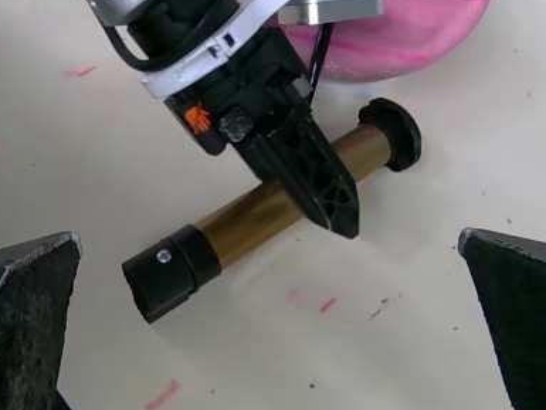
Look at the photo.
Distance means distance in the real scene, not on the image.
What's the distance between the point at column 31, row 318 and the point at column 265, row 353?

22.5 cm

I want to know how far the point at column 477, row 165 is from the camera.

36.4 cm

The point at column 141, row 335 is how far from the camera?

28.7 cm

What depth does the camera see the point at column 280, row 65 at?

25.2 cm

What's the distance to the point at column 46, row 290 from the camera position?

8.2 cm

